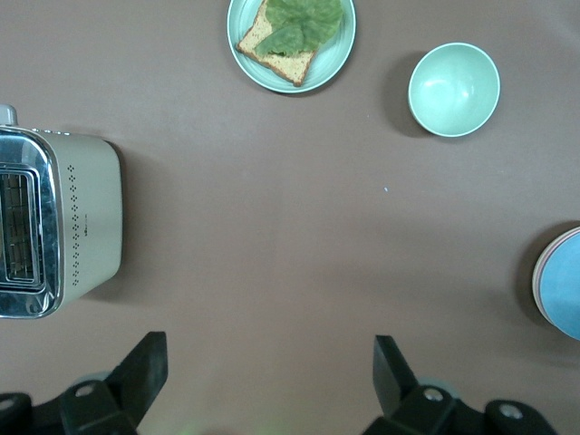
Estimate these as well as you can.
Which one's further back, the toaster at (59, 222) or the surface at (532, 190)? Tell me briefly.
The surface at (532, 190), by depth.

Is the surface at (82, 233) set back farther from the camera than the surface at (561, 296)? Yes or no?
No

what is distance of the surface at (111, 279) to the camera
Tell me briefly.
Its depth is about 25.1 in.

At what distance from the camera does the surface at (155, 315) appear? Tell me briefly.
The surface at (155, 315) sits about 25.5 in away.

